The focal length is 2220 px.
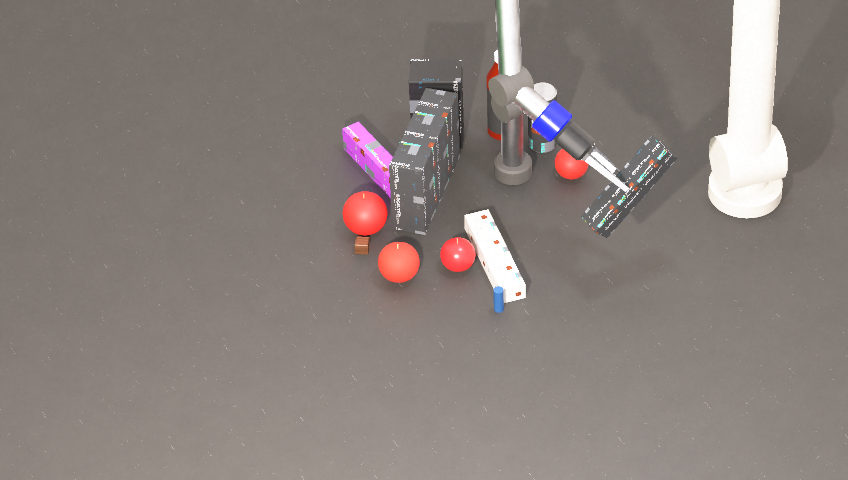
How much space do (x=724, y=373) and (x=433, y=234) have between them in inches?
23.82

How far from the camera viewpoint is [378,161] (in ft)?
13.369

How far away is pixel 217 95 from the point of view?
14.127 ft

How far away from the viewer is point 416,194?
3.940 m

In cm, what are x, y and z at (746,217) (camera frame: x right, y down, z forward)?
(58.2, -4.1, 400.2)

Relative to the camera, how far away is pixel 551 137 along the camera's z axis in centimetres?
376.4

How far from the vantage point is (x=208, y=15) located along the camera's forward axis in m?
4.488

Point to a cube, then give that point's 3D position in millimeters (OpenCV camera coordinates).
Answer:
[362,245], at (-110, 10, 3958)

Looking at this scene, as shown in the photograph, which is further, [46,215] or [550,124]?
[46,215]

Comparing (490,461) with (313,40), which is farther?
(313,40)

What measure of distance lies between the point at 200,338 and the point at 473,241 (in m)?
0.520

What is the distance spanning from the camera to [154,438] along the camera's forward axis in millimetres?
3676

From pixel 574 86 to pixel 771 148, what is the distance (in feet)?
1.617

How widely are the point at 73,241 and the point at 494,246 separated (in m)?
0.767

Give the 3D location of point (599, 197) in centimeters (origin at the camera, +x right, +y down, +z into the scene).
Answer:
(30.0, -7.3, 378.8)

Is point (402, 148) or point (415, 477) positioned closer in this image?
point (415, 477)

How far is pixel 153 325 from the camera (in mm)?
3864

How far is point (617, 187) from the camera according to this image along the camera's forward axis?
12.371 feet
